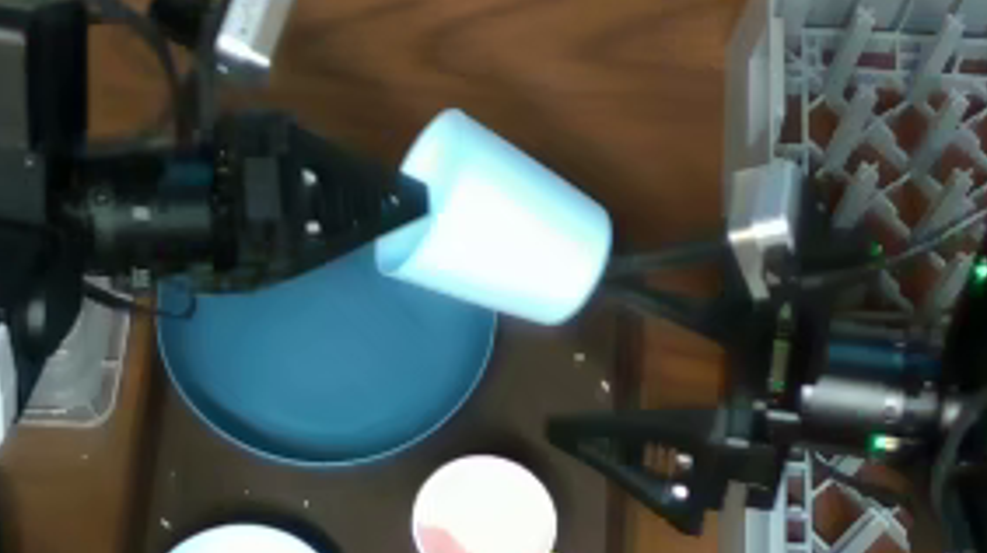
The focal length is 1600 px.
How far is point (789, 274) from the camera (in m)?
0.700
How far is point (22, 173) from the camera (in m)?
0.612
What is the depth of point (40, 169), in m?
0.610
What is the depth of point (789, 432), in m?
0.646
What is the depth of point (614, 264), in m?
0.732
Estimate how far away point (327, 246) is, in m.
0.689
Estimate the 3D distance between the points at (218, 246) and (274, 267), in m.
0.025
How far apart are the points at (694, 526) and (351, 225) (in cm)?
19.6
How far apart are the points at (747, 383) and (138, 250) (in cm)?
25.6
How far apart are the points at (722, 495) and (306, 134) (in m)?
0.231
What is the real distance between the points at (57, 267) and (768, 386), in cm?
28.7
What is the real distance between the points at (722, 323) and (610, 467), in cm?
11.4
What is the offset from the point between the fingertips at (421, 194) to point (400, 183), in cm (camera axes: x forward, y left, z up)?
-1.0, 1.0, 0.3
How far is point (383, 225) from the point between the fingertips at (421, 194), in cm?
2.7
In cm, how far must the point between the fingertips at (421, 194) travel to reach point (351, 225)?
4.2
